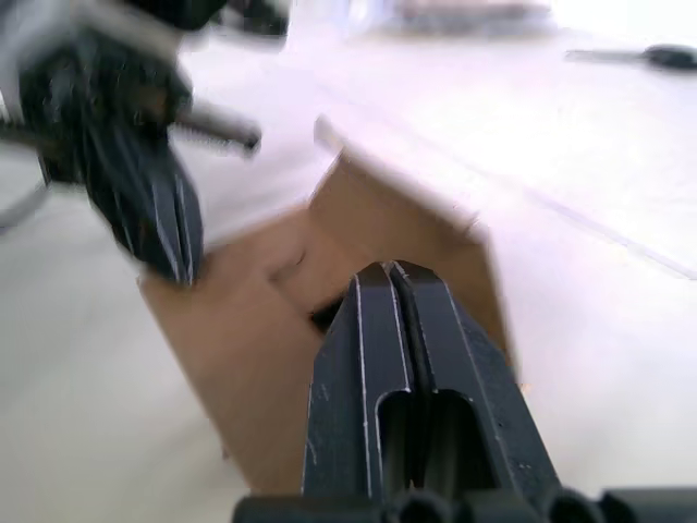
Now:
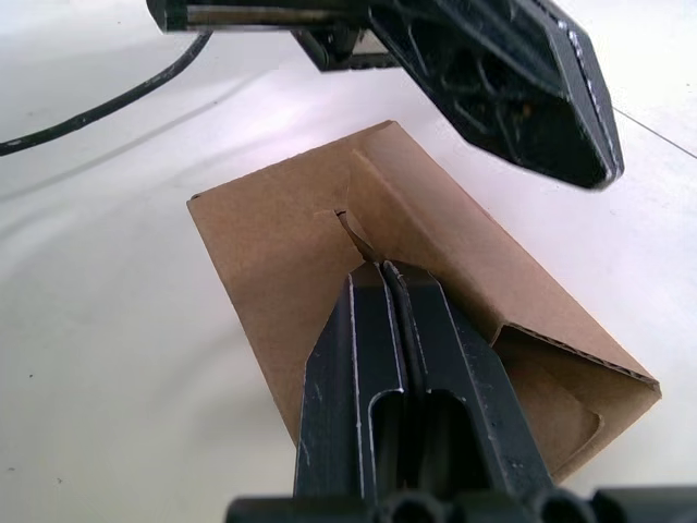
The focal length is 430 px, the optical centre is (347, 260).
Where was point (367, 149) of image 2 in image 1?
[265, 243]
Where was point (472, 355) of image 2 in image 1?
on the gripper
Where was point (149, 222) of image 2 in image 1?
[87, 317]
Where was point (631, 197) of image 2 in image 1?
[501, 262]
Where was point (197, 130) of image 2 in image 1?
hidden
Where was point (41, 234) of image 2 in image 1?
out of view
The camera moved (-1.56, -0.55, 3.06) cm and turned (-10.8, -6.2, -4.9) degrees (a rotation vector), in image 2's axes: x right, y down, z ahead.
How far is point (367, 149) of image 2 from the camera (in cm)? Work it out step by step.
Match in image 1: (265, 243)
Lens distortion: small
Without the rotation = (265, 243) rotated by (10.8, 6.2, 4.9) degrees = (316, 156)
Disparity in x = 316 − 367 = -51 px
Pixels from centre = 316 − 347 = -31 px
Depth = (focal length × move right − pixels from centre × move ahead) / disparity = (430 × (-1.56) − (-31) × 3.06) / (-51) = (-670.8 − (-94.86)) / (-51) = -575.94 / (-51) = 11.3 cm
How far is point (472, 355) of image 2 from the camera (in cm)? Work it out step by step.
Match in image 1: it moves with the camera, so can't triangulate
Estimated depth ≈ 6.6 cm
